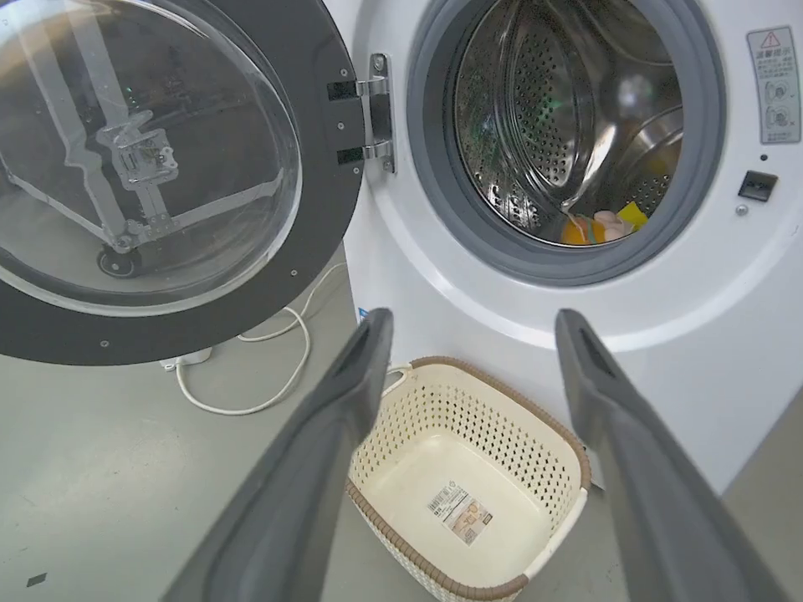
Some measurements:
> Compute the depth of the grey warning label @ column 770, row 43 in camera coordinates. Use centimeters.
about 27.8 cm
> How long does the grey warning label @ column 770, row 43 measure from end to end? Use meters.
about 0.081 m
